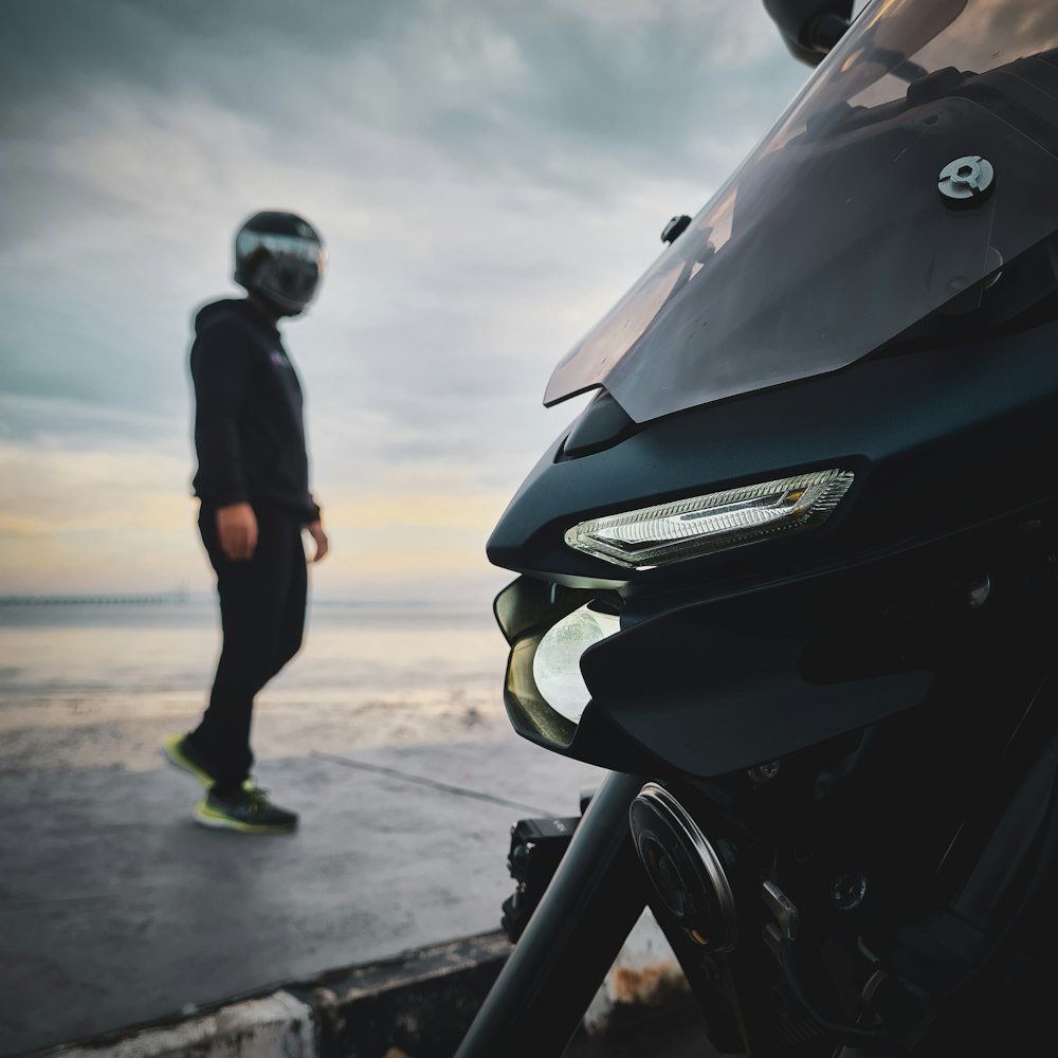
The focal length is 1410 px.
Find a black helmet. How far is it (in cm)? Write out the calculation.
Location: (279, 259)
Edges: (257, 213), (303, 308)
Size in the image = √((303 - 257)² + (308 - 213)²) = 106 px
Actual size ≈ 31.0 cm
Depth = focal length × actual size / size in the image = 1410 × 31.0 / 106 = 412.4 cm
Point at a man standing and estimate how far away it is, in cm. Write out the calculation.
Location: (252, 508)
Edges: (235, 830), (273, 212)
Size in the image = √((273 - 235)² + (830 - 212)²) = 619 px
Actual size ≈ 173.8 cm
Depth = focal length × actual size / size in the image = 1410 × 173.8 / 619 = 395.9 cm
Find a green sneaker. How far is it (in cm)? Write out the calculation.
Location: (244, 813)
Edges: (197, 807), (296, 819)
Size in the image = √((296 - 197)² + (819 - 807)²) = 100 px
Actual size ≈ 26.7 cm
Depth = focal length × actual size / size in the image = 1410 × 26.7 / 100 = 376.5 cm
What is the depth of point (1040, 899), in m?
1.934
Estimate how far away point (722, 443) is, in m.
1.953
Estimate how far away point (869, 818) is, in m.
1.994
